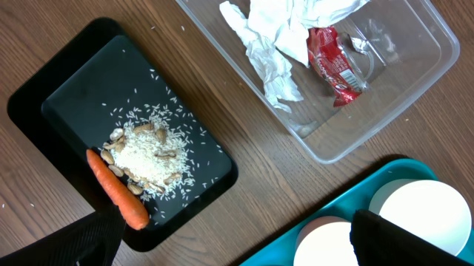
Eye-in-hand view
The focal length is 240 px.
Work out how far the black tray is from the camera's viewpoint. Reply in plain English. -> Relative to the camera, the black tray sits at a depth of 33cm.
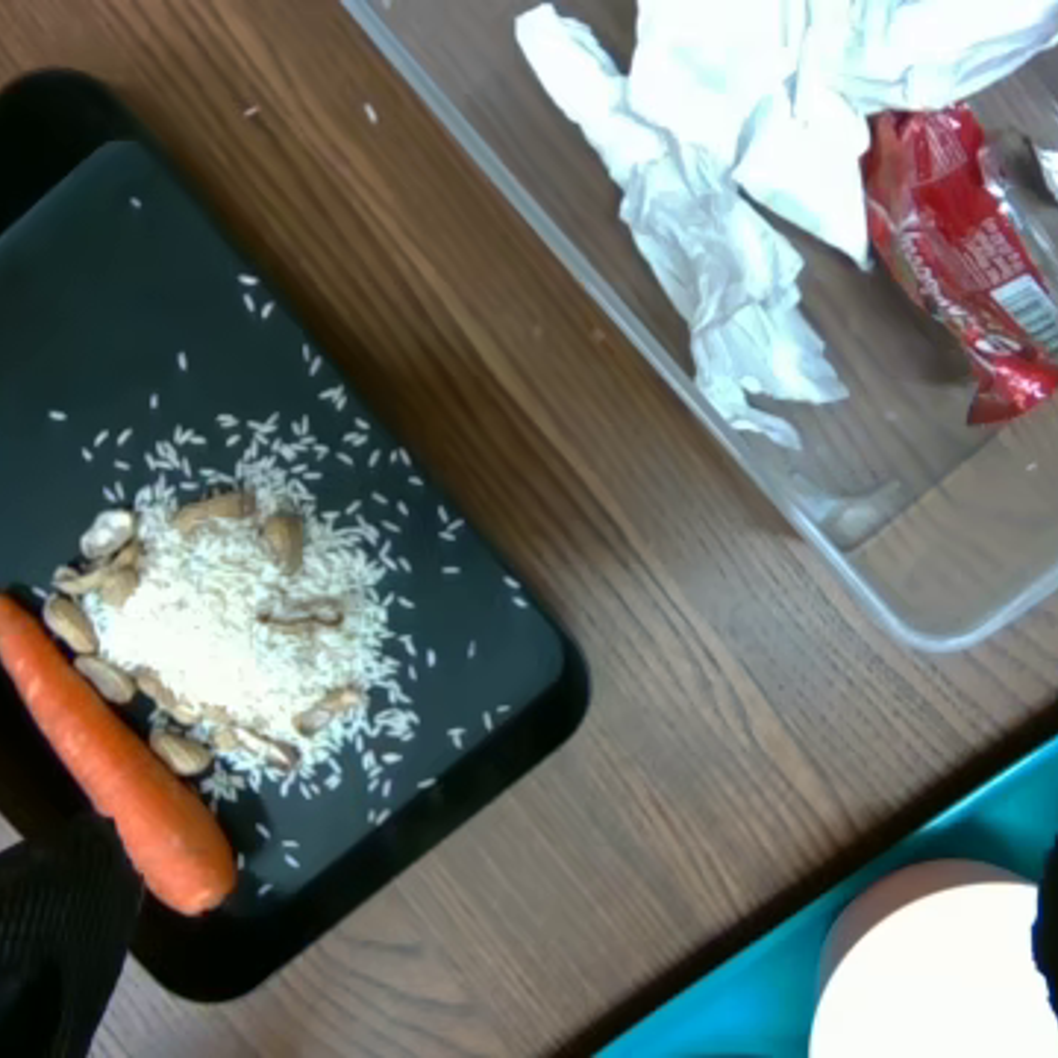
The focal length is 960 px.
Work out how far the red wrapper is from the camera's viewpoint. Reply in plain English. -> Relative to the camera, the red wrapper sits at a depth of 31cm.
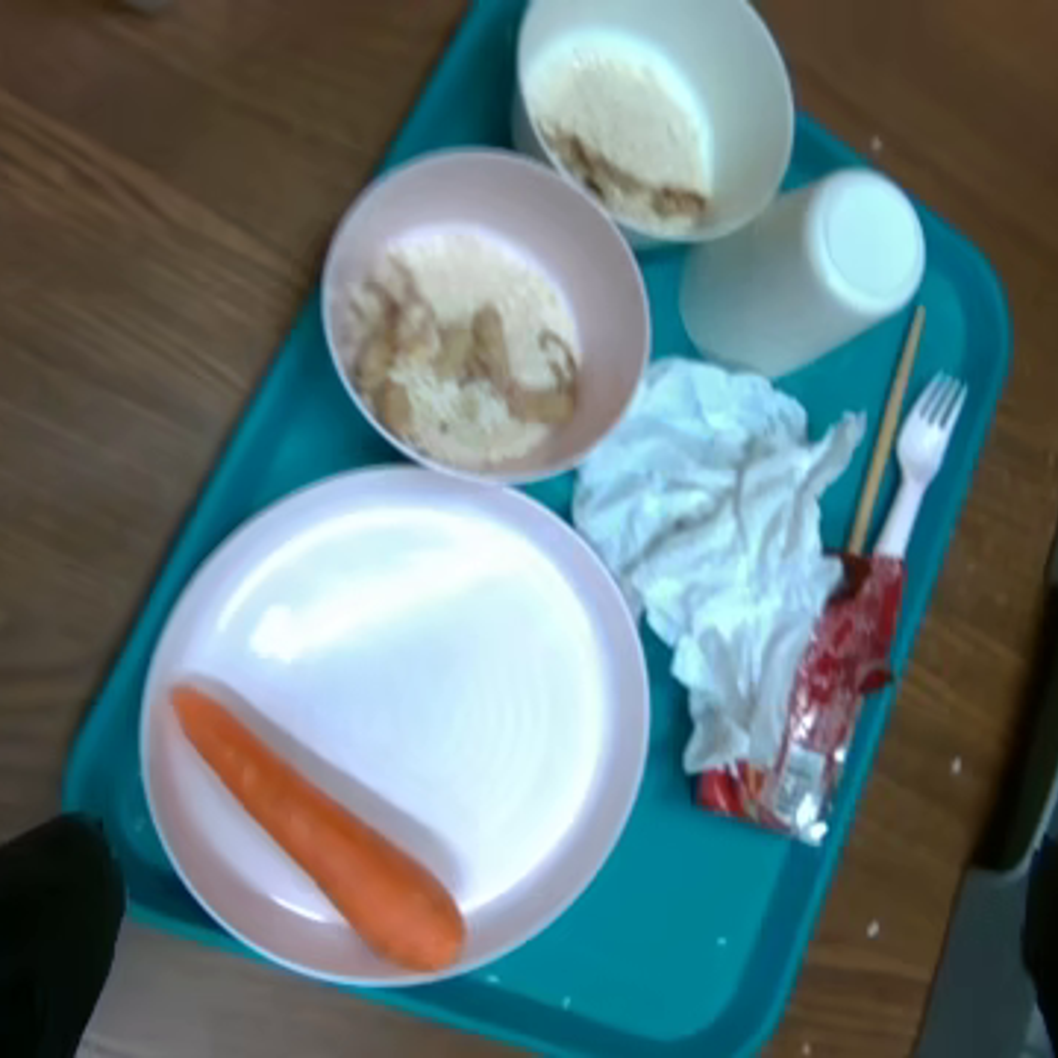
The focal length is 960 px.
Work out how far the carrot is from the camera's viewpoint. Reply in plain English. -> Relative to the camera, the carrot sits at a depth of 33cm.
